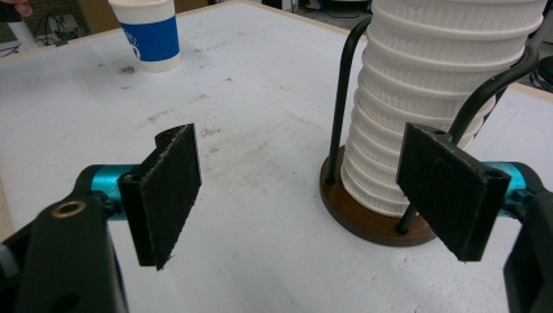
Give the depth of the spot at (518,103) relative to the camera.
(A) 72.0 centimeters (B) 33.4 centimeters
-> (B)
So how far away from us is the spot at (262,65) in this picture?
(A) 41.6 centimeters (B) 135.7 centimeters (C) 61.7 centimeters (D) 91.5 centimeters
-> (A)
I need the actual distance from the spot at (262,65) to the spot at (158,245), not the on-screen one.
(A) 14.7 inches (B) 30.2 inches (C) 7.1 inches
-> (A)
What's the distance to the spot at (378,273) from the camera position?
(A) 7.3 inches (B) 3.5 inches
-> (A)
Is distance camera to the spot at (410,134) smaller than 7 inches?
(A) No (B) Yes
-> (B)
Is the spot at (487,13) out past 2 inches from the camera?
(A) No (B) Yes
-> (B)
